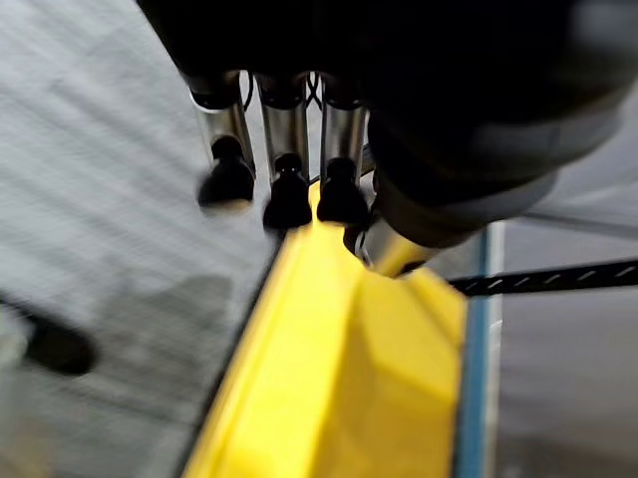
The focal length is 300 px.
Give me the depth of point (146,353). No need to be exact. Approximately 0.49 metres.
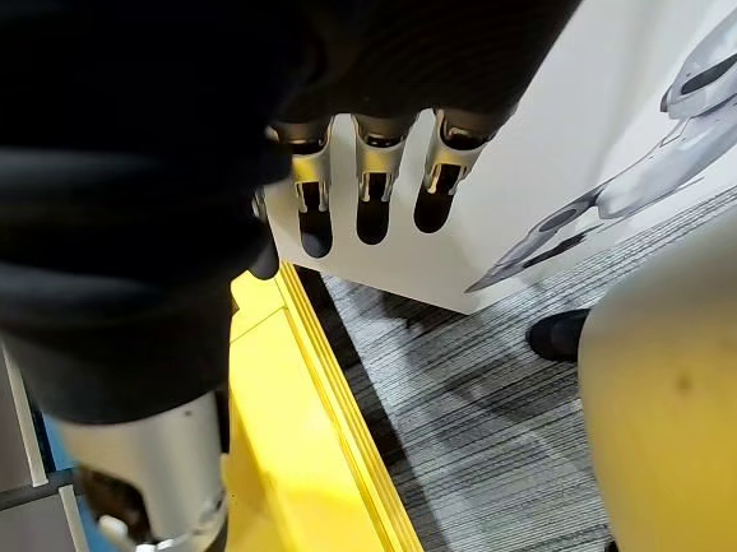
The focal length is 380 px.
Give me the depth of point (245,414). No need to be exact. Approximately 0.47 metres.
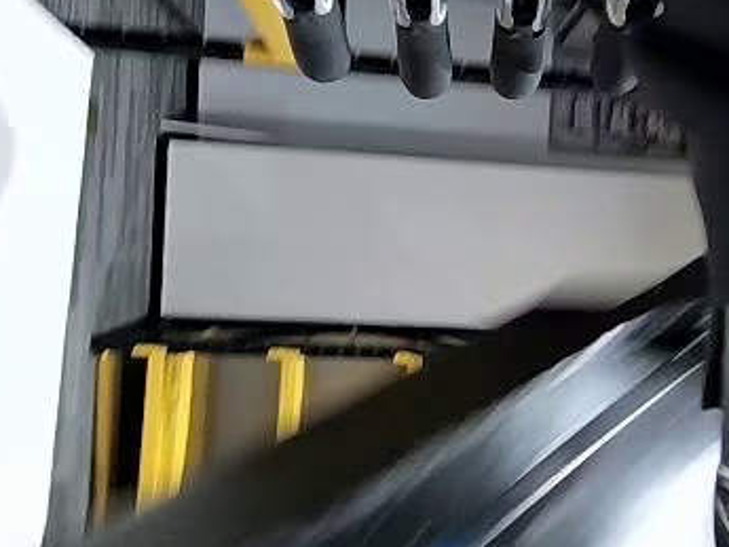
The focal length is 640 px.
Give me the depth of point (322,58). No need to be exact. Approximately 0.17 metres.
